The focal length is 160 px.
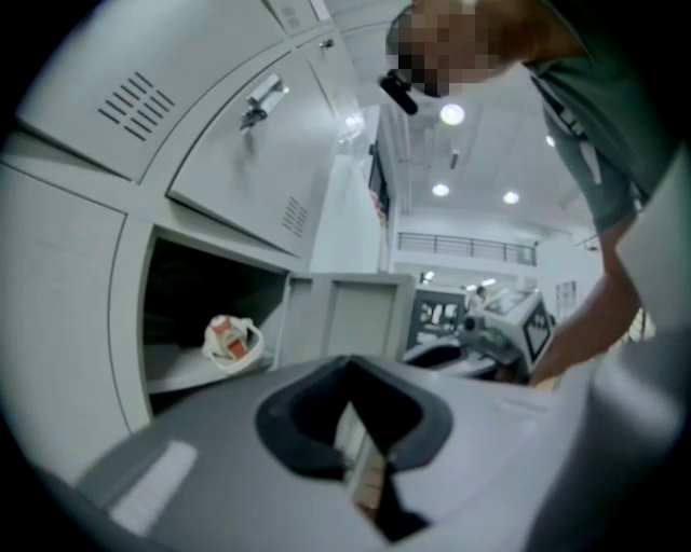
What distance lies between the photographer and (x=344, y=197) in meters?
0.404

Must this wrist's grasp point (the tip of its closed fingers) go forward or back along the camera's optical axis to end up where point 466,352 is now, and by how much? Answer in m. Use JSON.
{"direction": "forward", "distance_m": 0.041}

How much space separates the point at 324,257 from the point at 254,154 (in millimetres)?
254

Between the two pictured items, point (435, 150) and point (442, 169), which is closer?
point (435, 150)

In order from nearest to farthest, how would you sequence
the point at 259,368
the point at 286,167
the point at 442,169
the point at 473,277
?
1. the point at 286,167
2. the point at 259,368
3. the point at 442,169
4. the point at 473,277

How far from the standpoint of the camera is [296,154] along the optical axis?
265mm

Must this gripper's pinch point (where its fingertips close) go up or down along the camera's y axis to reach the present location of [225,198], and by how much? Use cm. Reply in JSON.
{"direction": "up", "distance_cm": 14.8}

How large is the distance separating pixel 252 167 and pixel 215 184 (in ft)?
0.215

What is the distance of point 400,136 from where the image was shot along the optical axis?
332.4 centimetres

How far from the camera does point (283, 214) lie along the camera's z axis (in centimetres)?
26.9

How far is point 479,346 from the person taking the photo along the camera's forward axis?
14.4cm

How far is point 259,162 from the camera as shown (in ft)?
0.639

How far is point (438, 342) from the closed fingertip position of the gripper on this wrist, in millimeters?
147

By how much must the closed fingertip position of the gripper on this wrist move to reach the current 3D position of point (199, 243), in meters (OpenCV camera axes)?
(-0.190, -0.094, 0.047)

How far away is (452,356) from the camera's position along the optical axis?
0.171 metres

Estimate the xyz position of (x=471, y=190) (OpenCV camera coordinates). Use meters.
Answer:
(4.604, -3.204, 4.779)

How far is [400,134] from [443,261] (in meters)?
4.540

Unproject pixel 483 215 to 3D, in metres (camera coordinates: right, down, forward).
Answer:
(5.520, -2.493, 5.268)

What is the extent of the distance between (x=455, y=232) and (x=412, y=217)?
1.788 m

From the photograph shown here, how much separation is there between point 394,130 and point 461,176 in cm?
291.9

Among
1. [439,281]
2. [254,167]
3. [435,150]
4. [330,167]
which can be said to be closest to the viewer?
[254,167]

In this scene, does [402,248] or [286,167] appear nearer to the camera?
[286,167]

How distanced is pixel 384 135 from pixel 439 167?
93.19 inches

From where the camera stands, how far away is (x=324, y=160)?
0.363 metres

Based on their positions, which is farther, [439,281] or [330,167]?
[439,281]

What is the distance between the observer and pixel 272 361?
312 mm

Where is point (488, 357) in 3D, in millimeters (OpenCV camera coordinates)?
(142, 82, 123)
